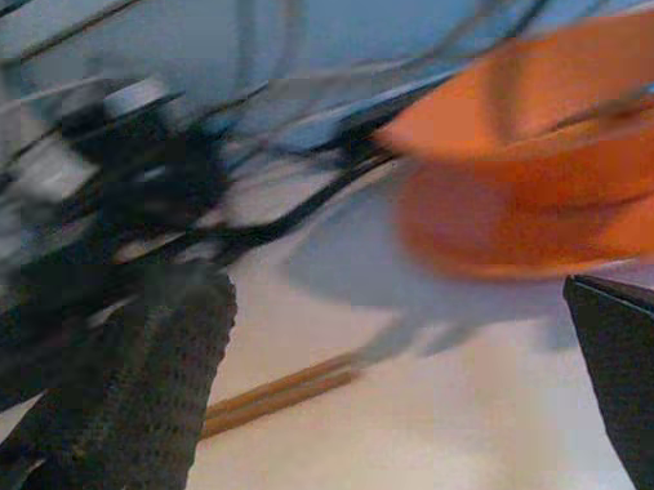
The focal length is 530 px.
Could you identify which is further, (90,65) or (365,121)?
(90,65)

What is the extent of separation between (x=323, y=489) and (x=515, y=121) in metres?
0.241

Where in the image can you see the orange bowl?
[583, 127]

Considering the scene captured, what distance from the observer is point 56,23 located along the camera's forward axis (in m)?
0.555

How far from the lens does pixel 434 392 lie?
0.639 feet

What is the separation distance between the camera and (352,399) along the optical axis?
0.693ft

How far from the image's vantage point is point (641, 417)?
75 millimetres

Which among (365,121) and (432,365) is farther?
(365,121)

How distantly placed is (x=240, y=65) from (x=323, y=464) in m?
0.422

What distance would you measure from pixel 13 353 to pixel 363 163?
0.264 meters

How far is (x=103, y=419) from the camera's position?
6.2 cm

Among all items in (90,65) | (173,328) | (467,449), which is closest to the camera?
(173,328)

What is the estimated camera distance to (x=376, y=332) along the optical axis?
24.3cm

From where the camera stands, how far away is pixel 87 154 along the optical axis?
48.3 centimetres

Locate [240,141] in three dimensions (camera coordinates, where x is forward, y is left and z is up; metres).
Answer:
(0.547, 0.088, 0.106)

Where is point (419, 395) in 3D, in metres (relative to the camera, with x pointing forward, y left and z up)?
(0.197, -0.036, -0.057)

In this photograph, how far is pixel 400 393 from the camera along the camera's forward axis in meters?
0.203

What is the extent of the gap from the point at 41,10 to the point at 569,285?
24.34 inches
